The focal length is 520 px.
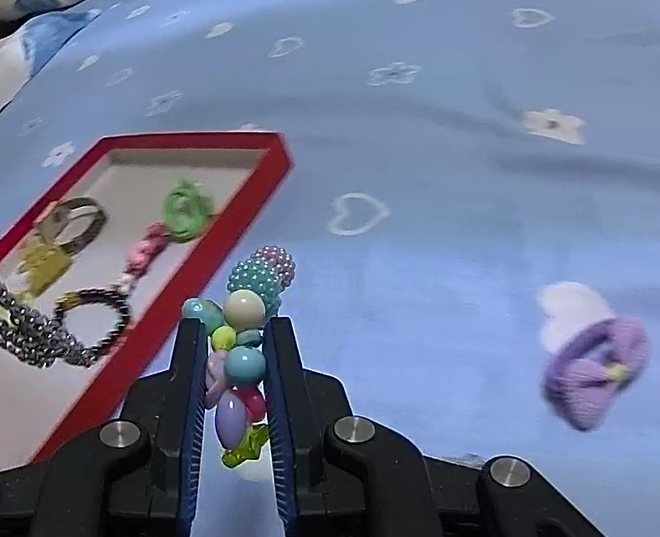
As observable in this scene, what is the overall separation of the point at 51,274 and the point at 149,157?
0.452ft

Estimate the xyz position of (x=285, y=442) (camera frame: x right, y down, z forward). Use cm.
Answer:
(-0.6, 2.9, 8.3)

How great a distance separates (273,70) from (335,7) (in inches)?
4.83

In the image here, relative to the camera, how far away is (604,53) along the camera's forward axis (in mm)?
327

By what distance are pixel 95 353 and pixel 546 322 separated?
0.24 metres

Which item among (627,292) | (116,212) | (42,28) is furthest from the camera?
(42,28)

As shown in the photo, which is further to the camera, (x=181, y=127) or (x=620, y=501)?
(x=181, y=127)

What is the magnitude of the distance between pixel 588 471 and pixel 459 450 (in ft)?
0.18

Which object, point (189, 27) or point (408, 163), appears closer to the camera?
point (408, 163)

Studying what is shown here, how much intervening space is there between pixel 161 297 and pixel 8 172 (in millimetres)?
397

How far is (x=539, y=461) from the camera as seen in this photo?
0.600ft

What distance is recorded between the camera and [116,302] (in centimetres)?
30.3

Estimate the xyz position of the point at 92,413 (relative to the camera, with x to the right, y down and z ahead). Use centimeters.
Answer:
(-11.5, 7.6, 23.3)

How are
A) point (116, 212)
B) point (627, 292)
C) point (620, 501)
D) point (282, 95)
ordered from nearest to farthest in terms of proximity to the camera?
point (620, 501)
point (627, 292)
point (116, 212)
point (282, 95)

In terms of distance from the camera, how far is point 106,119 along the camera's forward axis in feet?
1.67

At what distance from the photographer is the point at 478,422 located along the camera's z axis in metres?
0.20

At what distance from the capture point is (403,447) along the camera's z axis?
8.1 centimetres

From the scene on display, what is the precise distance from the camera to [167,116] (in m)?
0.47

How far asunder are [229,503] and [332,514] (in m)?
0.15

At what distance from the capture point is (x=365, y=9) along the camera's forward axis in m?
0.48

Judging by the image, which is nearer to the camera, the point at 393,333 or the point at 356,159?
the point at 393,333

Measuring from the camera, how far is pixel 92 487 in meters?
0.07

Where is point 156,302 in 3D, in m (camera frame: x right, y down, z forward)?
(-0.091, 0.020, 0.264)
